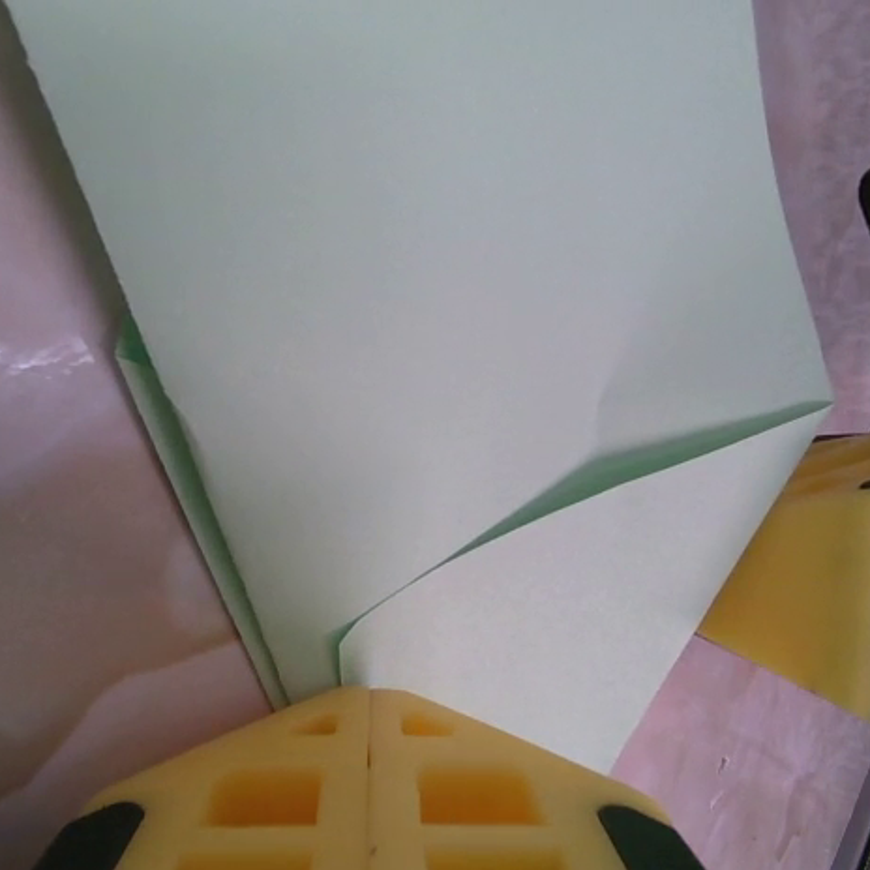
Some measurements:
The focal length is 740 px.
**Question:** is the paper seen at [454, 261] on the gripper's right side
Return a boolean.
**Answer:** true

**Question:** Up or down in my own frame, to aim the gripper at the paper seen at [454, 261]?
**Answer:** up

